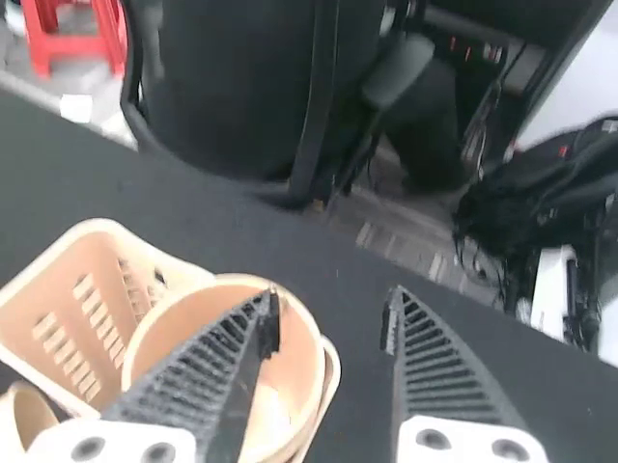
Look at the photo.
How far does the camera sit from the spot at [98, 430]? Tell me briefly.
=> The depth of the spot at [98, 430] is 7.5 centimeters.
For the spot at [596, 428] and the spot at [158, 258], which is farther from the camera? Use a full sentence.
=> Comparing how far the spot at [596, 428] and the spot at [158, 258] are from the camera, the farther is the spot at [596, 428].
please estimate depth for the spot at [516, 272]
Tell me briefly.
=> The spot at [516, 272] sits 107.2 centimeters from the camera.
